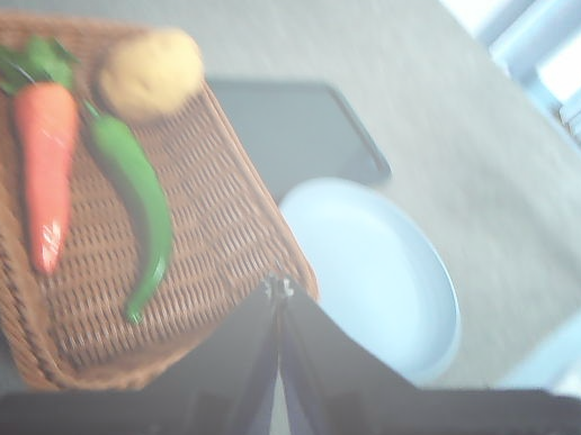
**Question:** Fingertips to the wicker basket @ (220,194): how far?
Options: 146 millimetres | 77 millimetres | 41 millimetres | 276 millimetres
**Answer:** 276 millimetres

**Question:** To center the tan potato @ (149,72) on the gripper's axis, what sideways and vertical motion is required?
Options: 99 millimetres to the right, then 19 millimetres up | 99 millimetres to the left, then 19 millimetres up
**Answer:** 99 millimetres to the left, then 19 millimetres up

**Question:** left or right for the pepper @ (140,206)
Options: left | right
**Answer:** left

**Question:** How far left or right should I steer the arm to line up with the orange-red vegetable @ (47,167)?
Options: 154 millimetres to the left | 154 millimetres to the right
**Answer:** 154 millimetres to the left

